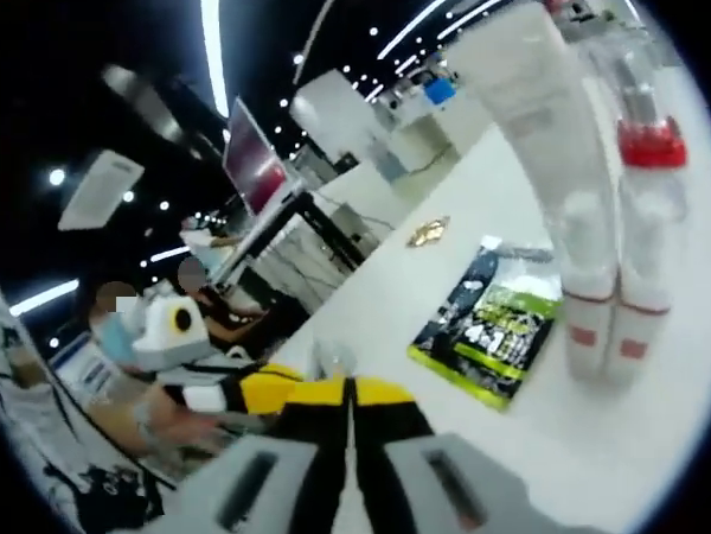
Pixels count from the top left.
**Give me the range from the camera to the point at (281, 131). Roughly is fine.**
417 cm

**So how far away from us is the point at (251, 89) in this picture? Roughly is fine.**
288 cm

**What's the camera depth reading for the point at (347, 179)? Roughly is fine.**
194 cm

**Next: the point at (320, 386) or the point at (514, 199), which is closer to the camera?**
The point at (320, 386)

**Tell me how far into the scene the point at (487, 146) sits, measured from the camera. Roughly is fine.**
48 cm

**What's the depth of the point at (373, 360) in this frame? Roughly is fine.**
25 cm

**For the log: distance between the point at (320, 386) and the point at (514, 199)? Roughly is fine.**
32 cm

